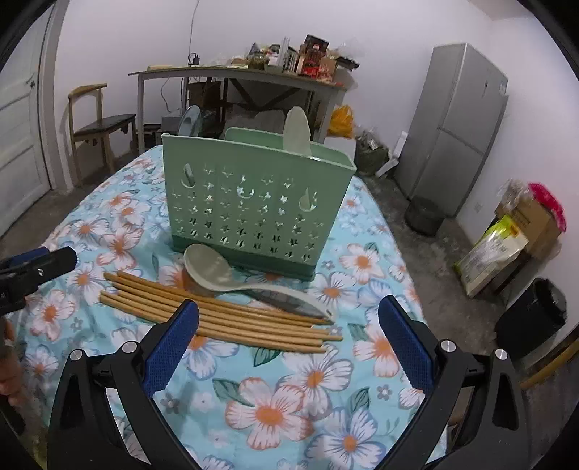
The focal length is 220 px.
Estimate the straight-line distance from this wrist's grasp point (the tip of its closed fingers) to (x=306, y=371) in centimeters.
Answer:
9.5

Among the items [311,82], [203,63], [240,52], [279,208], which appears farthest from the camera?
[240,52]

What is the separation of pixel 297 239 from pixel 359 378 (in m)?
0.156

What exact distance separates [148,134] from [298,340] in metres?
1.983

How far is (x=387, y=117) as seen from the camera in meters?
1.865

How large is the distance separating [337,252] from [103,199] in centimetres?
39.1

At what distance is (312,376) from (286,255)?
130 millimetres

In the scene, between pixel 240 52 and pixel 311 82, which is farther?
pixel 240 52

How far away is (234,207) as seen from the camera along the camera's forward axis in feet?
0.695

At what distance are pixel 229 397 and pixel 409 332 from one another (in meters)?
0.148

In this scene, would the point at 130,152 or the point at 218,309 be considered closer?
the point at 218,309

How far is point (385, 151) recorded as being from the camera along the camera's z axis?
1.870m

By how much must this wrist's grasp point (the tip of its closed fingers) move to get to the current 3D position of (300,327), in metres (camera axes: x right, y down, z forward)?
(0.012, 0.050, 0.076)

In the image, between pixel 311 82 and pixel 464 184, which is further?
pixel 464 184

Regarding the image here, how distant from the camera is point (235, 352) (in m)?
0.175

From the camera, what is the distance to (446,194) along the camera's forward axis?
166.1cm

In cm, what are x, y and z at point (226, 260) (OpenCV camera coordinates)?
(-7.0, 2.5, 25.3)

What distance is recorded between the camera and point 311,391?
0.528ft

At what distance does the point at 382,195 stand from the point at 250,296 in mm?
1801

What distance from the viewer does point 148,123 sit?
1620 millimetres

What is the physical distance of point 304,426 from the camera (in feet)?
0.437

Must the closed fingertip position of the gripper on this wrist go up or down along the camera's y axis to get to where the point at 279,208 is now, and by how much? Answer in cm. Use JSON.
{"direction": "up", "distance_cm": 6.5}

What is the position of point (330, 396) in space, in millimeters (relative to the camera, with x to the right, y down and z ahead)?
(38, 139, 158)

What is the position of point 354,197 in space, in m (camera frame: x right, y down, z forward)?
(0.133, -0.082, 0.421)

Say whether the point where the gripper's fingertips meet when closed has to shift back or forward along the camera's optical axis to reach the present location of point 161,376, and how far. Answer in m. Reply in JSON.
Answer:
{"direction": "back", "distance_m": 0.067}

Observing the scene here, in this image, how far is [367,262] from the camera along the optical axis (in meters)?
0.292

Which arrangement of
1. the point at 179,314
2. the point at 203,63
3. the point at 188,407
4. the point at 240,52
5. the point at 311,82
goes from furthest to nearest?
the point at 240,52
the point at 203,63
the point at 311,82
the point at 188,407
the point at 179,314
